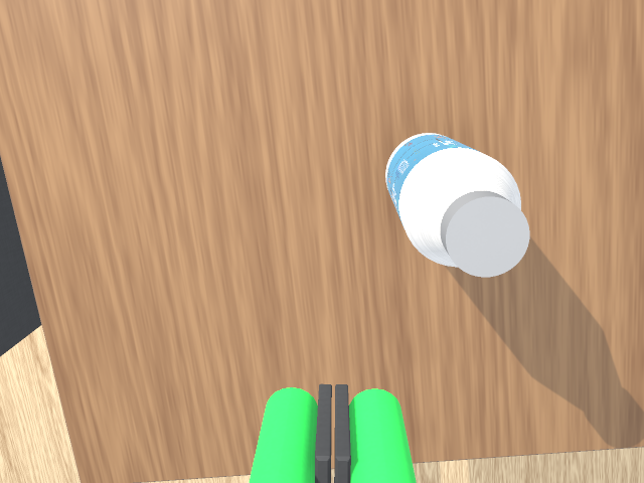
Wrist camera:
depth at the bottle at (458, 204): 8.4 in.
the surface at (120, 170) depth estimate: 14.7 in.
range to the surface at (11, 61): 14.1 in.
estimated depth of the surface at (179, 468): 16.8 in.
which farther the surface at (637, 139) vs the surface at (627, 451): The surface at (627, 451).
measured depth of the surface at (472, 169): 9.4 in.
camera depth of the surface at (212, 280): 15.3 in.
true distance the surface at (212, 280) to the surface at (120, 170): 3.6 in.
